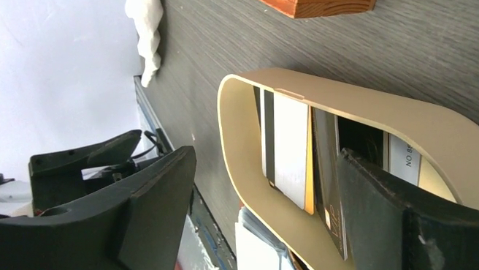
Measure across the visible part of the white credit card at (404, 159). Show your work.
True size ≈ 1.4 cm
Endpoints: (388, 158), (420, 161)
Apparent size = sqrt((420 - 388)^2 + (161 - 158)^2) = 32 px
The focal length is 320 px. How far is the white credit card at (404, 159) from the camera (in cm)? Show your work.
Distance = focal length * true size / apparent size = 320 * 1.4 / 32 = 14.0 cm
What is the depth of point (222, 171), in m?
0.401
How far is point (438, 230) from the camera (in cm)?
6.0
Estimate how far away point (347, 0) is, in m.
0.141
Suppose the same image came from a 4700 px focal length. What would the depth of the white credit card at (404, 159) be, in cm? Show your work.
Distance = focal length * true size / apparent size = 4700 * 1.4 / 32 = 205.6 cm
